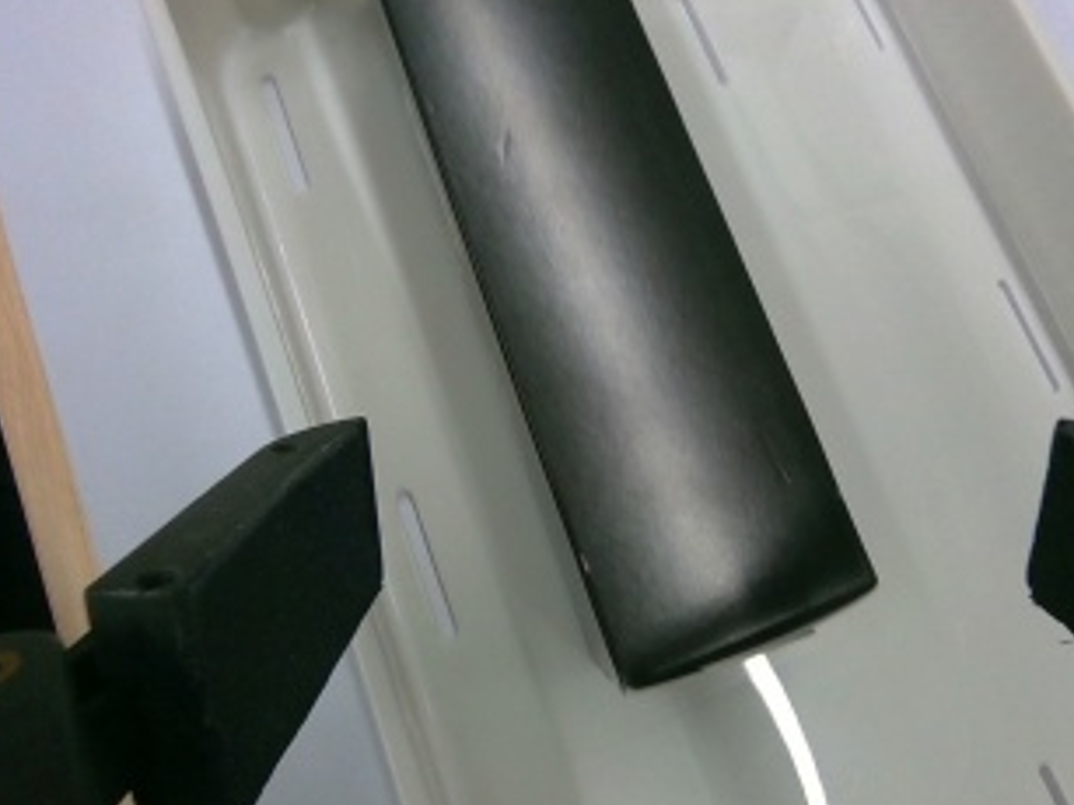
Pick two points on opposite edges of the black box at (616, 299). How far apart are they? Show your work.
Real size ≈ 4.7 cm
Edge pixels: (497, 342), (738, 257)
Apparent size = √((738 - 497)² + (342 - 257)²) = 256 px
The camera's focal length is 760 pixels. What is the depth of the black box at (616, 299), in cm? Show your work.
Depth = focal length · real size / apparent size = 760 · 4.7 / 256 = 14.0 cm
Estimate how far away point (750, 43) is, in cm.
22.5
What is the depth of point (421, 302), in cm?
18.9
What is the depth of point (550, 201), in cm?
14.0
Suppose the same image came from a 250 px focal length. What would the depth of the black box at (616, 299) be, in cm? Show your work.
Depth = focal length · real size / apparent size = 250 · 4.7 / 256 = 4.6 cm
